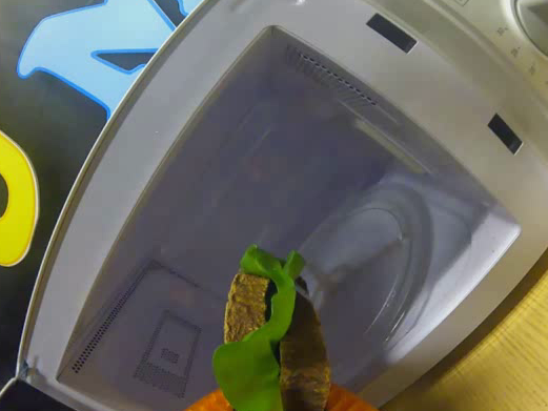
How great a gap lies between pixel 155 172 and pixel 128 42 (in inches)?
15.85

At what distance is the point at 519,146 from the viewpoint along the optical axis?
0.14 m

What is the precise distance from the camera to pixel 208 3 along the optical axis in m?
0.11

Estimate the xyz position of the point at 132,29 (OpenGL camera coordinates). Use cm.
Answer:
(-19.8, 29.2, -39.9)

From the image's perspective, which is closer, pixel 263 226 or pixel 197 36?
pixel 197 36

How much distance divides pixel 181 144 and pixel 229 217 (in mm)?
259

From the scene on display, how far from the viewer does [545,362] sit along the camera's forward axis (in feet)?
0.42

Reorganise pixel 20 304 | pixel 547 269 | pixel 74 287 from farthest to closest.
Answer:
pixel 20 304 → pixel 547 269 → pixel 74 287

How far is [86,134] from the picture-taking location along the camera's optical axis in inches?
17.57

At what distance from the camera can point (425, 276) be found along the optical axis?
21.4 cm

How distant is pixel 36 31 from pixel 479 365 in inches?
28.99

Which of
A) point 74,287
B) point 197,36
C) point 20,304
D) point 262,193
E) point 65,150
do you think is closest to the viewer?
point 197,36

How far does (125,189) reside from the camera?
134 millimetres

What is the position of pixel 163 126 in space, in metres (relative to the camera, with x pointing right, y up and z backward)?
(-0.043, 0.037, -0.128)

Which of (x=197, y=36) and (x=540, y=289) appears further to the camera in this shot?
(x=540, y=289)

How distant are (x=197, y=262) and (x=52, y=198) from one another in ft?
0.95

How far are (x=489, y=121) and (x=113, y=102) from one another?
45.7cm

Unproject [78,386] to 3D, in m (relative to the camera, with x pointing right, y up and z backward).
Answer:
(-0.131, -0.131, -0.169)

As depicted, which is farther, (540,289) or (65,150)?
(65,150)

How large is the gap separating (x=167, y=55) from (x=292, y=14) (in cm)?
5.2

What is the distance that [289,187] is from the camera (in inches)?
14.97

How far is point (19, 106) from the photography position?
0.43 meters

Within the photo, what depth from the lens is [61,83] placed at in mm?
423
